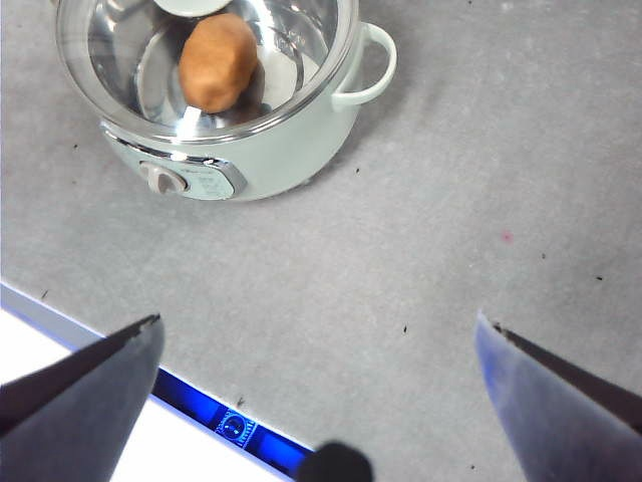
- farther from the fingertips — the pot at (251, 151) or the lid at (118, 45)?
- The lid
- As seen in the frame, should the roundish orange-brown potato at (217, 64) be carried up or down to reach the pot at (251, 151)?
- Down
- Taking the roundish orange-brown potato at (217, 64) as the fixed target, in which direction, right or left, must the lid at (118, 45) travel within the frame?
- Right
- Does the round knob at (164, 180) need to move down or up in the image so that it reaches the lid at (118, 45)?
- Up
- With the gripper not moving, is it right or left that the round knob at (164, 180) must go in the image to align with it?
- Right
